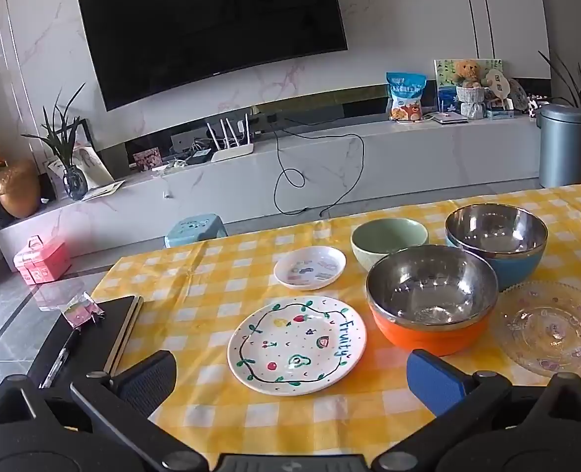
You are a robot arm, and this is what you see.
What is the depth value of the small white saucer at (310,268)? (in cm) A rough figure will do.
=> Looks like 54 cm.
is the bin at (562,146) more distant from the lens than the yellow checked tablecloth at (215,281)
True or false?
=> True
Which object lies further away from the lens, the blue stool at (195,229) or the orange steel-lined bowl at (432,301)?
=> The blue stool.
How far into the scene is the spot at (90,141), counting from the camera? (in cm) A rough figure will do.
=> The camera is 189 cm from the spot at (90,141).
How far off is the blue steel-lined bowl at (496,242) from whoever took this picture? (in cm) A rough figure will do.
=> Its depth is about 43 cm.
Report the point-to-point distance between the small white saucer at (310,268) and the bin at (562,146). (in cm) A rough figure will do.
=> roughly 158 cm
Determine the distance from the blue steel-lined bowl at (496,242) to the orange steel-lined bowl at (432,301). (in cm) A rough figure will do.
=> Just about 15 cm.
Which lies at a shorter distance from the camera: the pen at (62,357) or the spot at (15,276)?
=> The pen at (62,357) is closer.
